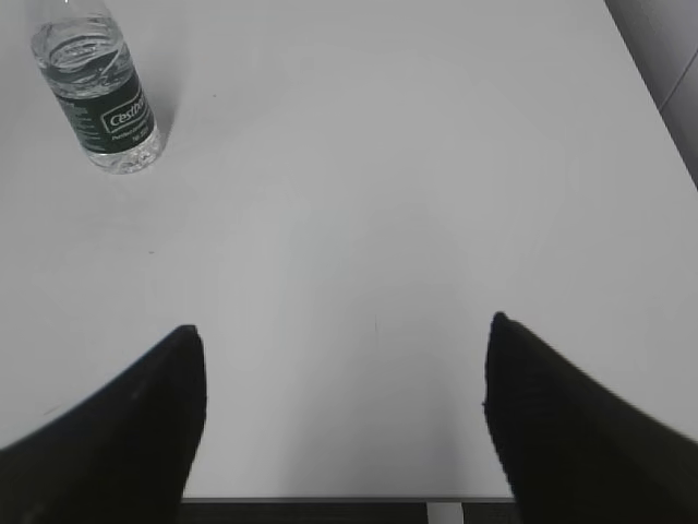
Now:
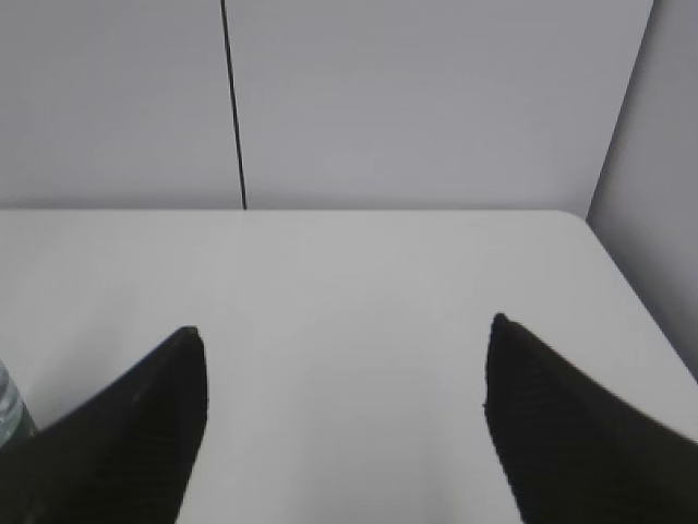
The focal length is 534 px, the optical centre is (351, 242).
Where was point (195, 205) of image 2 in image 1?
out of view
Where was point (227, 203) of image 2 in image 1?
out of view
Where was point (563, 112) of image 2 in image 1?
out of view
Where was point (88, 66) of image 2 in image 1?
out of view
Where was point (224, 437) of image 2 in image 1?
[256, 111]
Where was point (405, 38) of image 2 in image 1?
out of view
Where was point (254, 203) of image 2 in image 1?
out of view
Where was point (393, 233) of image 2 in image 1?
out of view
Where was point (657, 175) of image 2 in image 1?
out of view
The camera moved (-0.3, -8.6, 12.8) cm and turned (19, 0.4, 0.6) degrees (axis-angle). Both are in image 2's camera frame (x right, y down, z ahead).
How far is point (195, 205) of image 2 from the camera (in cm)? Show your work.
In image 1: out of view, so can't triangulate
Depth by eye ~ 63.8 cm
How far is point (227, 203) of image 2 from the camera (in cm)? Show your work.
In image 1: out of view, so can't triangulate
Depth by eye ~ 63.6 cm
